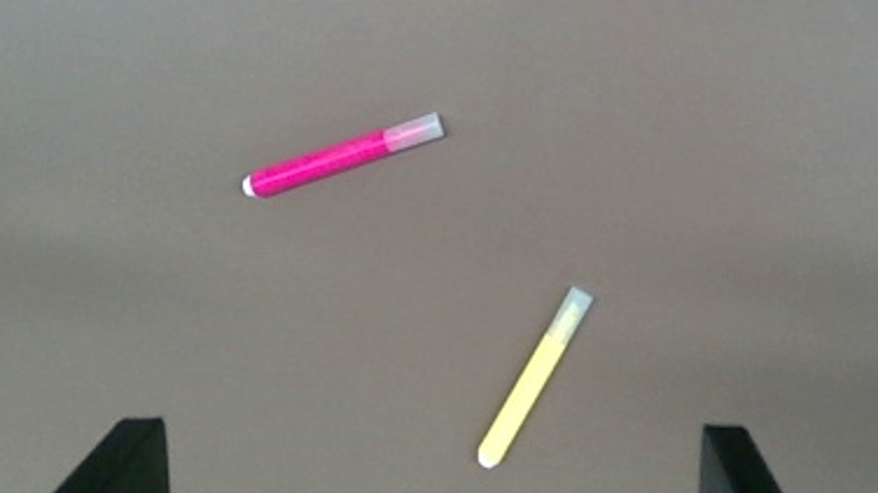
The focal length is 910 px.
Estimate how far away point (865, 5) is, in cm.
55.9
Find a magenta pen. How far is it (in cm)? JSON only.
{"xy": [344, 160], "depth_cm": 57.8}
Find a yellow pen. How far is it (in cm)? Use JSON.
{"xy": [533, 377], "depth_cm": 58.5}
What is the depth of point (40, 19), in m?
0.583
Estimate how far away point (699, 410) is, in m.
0.585
